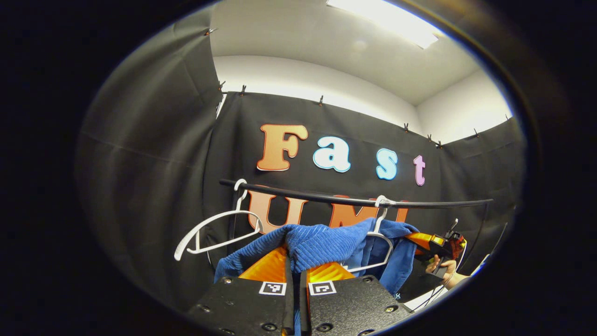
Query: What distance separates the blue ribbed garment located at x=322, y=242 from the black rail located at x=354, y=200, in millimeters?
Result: 204 mm
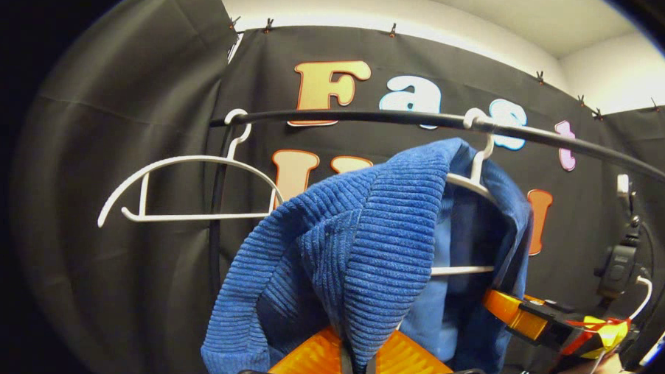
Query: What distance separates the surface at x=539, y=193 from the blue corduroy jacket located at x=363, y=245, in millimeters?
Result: 980 mm
